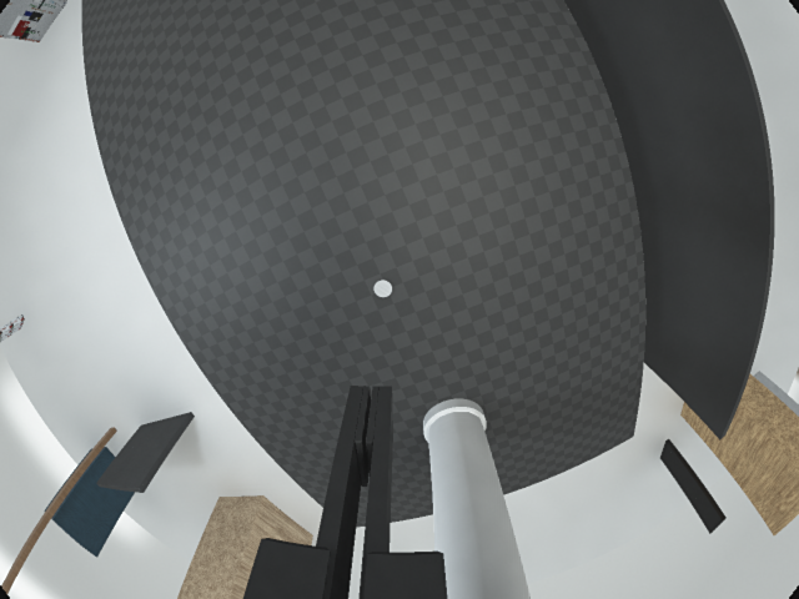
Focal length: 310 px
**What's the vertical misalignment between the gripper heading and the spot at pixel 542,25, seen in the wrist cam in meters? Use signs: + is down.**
-0.284

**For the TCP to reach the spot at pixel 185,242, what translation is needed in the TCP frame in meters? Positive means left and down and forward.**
0.262, -0.026, 0.237

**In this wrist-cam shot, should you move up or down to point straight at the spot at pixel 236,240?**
up

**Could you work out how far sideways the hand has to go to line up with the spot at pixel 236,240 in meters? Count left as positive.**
0.182

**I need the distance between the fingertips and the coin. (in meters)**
0.241

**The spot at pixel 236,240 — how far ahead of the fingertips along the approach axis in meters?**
0.238

